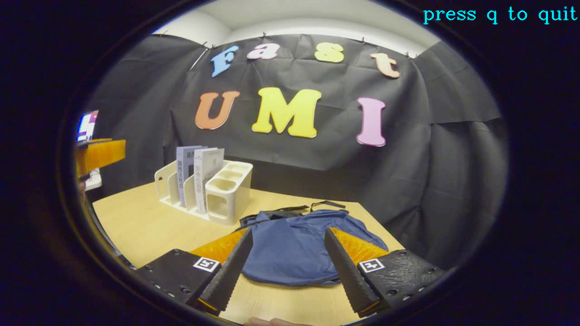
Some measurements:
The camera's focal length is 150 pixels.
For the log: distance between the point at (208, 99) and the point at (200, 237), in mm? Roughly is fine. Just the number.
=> 1009
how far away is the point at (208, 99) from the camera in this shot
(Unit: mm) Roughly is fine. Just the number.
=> 821
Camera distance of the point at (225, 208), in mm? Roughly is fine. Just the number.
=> 413
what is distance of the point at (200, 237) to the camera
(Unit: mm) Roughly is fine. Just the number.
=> 331
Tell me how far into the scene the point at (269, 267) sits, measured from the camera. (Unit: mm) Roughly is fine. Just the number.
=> 235
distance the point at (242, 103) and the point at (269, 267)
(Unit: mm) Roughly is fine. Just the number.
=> 933
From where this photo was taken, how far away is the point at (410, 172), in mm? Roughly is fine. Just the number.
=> 601
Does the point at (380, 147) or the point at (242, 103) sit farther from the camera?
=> point at (242, 103)
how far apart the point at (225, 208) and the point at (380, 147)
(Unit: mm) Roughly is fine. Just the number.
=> 761
